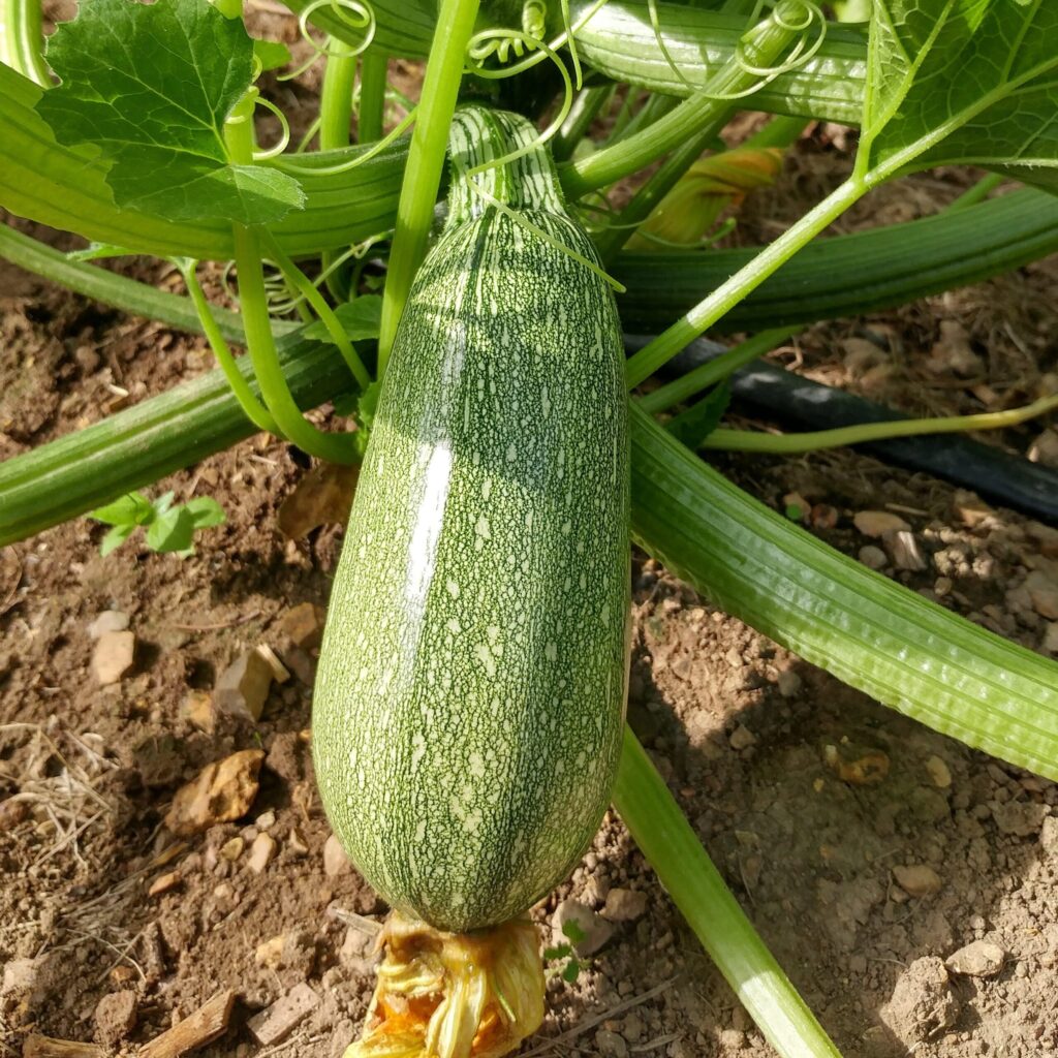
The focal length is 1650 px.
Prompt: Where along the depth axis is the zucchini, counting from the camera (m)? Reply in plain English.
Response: Somewhere near 0.406m.

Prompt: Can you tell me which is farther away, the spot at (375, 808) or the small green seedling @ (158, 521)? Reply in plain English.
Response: The small green seedling @ (158, 521) is further.

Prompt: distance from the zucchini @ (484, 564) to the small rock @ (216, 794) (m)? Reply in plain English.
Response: Looks like 0.135m.

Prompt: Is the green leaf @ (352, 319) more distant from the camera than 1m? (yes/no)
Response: No.

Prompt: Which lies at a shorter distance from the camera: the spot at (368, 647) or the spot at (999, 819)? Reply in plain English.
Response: I'd say the spot at (368, 647).

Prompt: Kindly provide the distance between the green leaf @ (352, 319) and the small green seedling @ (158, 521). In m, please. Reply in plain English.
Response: Straight line: 0.100m.

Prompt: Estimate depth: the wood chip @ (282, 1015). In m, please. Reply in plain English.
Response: Around 0.453m.

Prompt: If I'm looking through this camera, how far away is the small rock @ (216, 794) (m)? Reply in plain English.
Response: About 0.488m.

